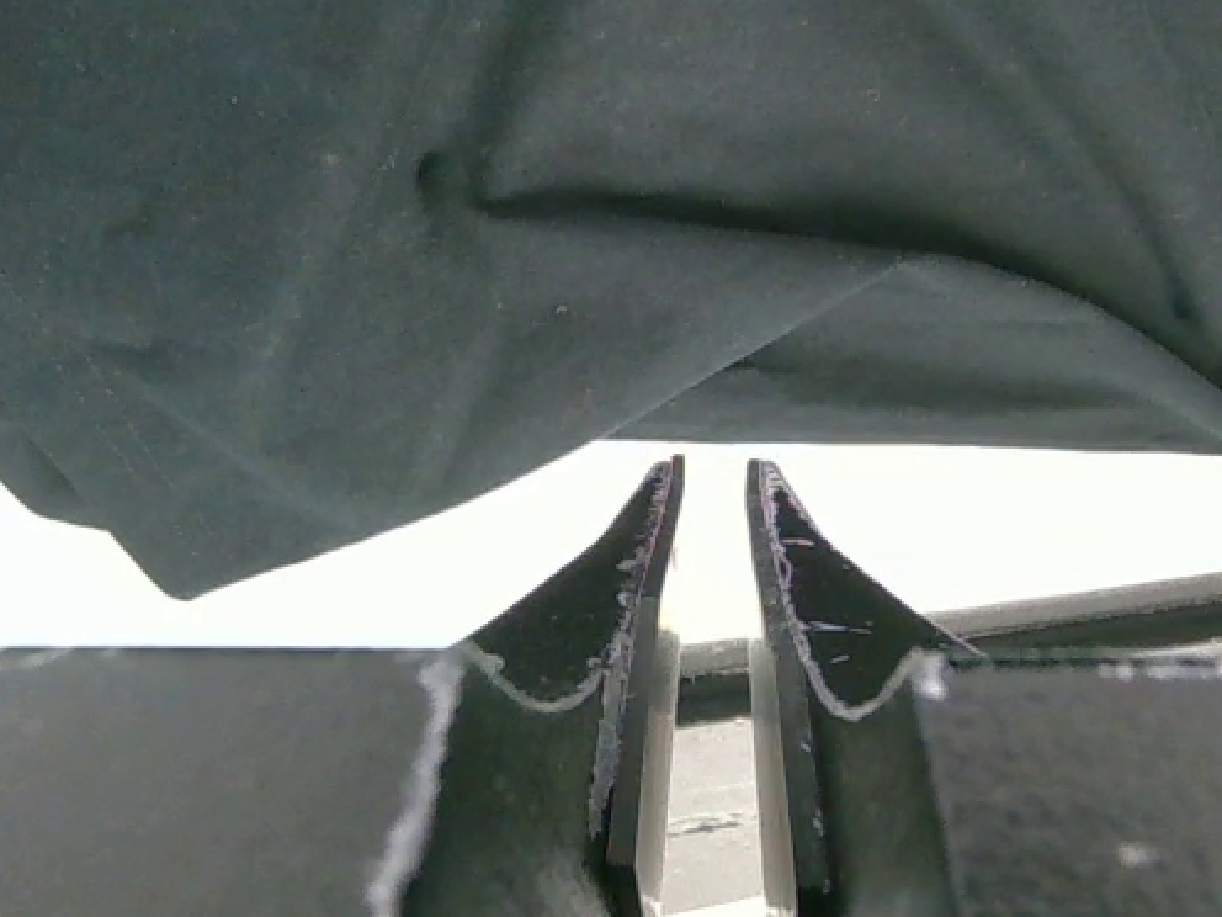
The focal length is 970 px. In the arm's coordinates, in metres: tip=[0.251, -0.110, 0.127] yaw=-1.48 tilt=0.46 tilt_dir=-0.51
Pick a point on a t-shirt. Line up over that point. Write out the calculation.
T-shirt: pixel (415, 134)
Going straight down, the gripper lands at: (604, 246)
Error right in the image ≈ -0.040 m
Error up in the image ≈ 0.028 m
Image right, in the arm's axes = (cos(yaw), sin(yaw)) = (cos(-1.48), sin(-1.48)) = (0.091, -0.996)
Image up, in the arm's axes = (-sin(yaw), cos(yaw)) = (0.996, 0.091)
Move = error right × image right + error up × image up = -0.040 × (0.091, -0.996) + 0.028 × (0.996, 0.091) = (0.024, 0.042) m
Target = tip + move = (0.251, -0.110) + (0.024, 0.042) = (0.275, -0.068) m
Length of the move = √(0.024² + 0.042²) = 0.048 m
Lined up before the move (within 0.02 m)? 0.048 ≥ 0.02, so no
